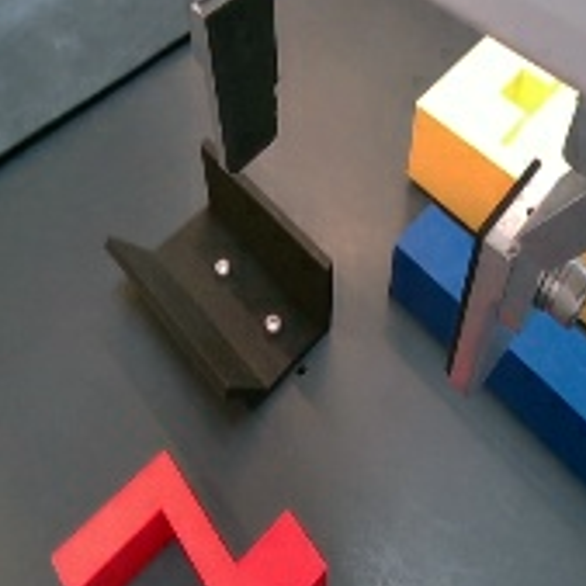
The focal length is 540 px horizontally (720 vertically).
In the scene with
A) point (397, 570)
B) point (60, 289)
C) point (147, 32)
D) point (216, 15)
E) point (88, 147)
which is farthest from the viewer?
point (147, 32)

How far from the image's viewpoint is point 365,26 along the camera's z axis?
519 mm

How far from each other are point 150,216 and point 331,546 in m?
0.228

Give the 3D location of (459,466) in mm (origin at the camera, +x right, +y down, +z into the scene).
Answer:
(97, 76, 306)

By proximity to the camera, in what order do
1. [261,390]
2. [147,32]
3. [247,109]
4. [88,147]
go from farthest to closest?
1. [147,32]
2. [88,147]
3. [261,390]
4. [247,109]

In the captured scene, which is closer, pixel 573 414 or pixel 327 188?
pixel 573 414

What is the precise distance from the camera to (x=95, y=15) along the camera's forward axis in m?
0.492

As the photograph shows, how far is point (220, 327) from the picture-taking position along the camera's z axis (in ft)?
1.160

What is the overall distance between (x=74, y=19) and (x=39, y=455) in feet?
0.995

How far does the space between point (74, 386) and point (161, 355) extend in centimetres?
5.5

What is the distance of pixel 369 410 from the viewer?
0.326 metres

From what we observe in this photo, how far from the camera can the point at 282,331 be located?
1.151ft

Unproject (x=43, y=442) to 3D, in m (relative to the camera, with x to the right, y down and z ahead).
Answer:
(-0.149, 0.067, 0.324)

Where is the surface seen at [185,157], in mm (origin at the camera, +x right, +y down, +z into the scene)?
(-84, -79, 440)

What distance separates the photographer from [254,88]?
16.1 cm

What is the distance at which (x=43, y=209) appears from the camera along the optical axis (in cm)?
41.7

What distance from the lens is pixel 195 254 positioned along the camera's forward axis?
38.5 cm

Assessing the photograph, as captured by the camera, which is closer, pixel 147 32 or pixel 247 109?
pixel 247 109

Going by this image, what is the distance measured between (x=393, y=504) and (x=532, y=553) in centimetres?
7.7

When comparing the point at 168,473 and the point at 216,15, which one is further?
the point at 168,473

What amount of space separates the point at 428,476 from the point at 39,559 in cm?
21.8

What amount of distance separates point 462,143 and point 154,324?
0.224 m

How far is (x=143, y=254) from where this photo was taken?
370 mm
